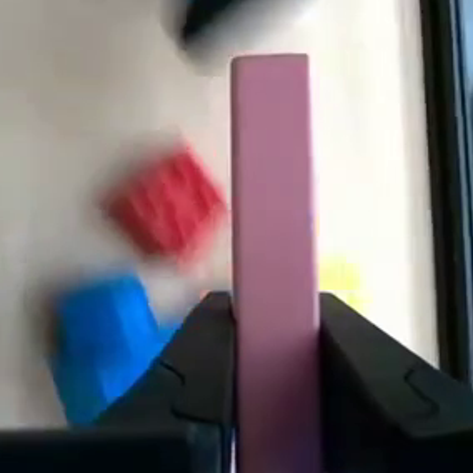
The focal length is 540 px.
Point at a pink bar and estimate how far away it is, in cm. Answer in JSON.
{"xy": [273, 265], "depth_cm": 9.0}
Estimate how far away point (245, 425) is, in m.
0.084
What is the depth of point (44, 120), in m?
0.171
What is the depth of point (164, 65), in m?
0.205
